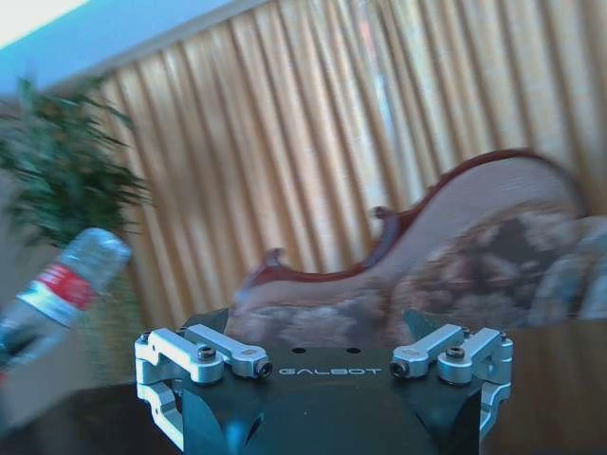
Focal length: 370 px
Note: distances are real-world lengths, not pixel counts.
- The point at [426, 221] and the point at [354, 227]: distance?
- 68.8 cm.
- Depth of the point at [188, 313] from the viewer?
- 267.2 cm.
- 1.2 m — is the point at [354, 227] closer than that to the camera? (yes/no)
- No.
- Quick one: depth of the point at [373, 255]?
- 178.3 cm.
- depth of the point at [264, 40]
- 232.4 cm.
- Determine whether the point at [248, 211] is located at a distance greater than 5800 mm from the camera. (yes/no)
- No.
